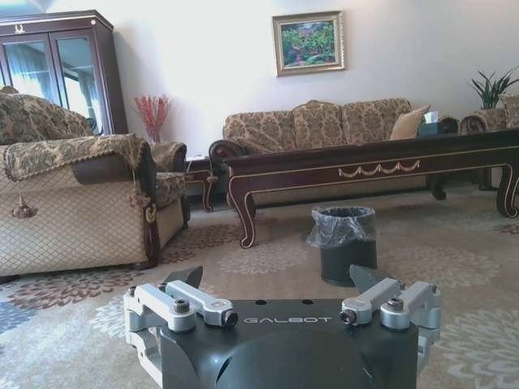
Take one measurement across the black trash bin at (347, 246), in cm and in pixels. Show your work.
Real span ≈ 21.9 cm
Edges: (315, 246), (375, 246)
Span in pixels = 375 − 315 = 60 px
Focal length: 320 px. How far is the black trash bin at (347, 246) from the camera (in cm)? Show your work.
Depth = focal length × real span ÷ span in pixels = 320 × 21.9 ÷ 60 = 116.8 cm
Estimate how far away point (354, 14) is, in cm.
358.0
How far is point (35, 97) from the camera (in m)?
1.814
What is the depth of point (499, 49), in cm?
366.1
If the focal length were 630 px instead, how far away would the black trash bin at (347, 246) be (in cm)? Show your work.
Depth = focal length × real span ÷ span in pixels = 630 × 21.9 ÷ 60 = 229.9 cm
